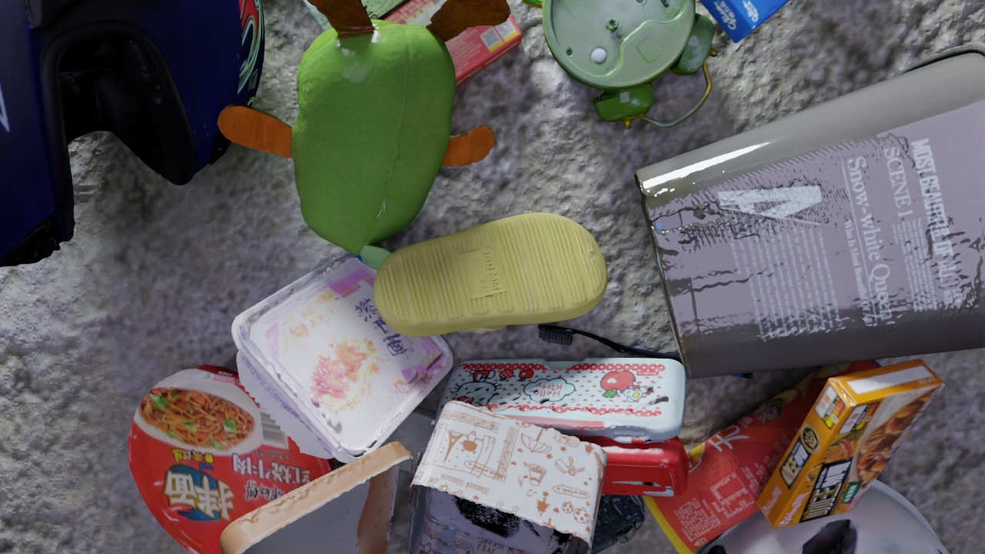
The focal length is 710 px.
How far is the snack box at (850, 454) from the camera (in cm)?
50.1
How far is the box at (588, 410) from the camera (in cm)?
58.3
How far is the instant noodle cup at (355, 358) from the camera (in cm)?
56.4
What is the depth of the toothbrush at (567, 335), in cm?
61.1
